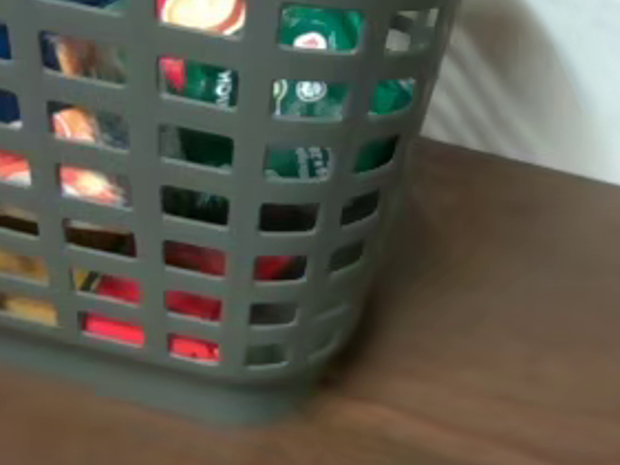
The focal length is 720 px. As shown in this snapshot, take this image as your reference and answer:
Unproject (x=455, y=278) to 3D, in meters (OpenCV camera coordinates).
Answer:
(0.093, 0.029, 0.447)

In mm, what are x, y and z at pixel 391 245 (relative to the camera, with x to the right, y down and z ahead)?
(56, 9, 473)

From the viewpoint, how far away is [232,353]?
0.29 meters

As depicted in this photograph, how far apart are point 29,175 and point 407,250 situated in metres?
0.27

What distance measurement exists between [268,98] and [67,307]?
0.13 metres

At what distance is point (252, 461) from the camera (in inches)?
12.26

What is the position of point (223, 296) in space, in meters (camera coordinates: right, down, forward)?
(-0.030, 0.023, 0.268)

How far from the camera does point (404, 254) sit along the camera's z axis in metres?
0.46

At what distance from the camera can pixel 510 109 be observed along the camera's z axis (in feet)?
1.95

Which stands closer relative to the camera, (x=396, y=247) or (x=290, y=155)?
(x=290, y=155)

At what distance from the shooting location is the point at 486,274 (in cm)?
45.5

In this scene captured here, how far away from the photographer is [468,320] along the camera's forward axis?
1.349 ft

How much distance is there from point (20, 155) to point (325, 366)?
175mm

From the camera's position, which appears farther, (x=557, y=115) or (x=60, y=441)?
(x=557, y=115)

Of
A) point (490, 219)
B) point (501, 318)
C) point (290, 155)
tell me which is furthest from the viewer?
point (490, 219)

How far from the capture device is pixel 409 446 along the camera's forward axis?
1.067 feet

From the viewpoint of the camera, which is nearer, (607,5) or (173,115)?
(173,115)

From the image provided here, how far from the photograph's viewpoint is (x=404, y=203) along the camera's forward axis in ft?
1.72

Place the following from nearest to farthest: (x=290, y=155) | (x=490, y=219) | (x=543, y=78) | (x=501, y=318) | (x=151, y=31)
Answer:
(x=151, y=31) < (x=290, y=155) < (x=501, y=318) < (x=490, y=219) < (x=543, y=78)

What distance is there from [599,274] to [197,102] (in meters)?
0.34

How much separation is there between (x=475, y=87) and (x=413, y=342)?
289 mm

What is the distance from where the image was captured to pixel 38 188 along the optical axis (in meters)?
0.26
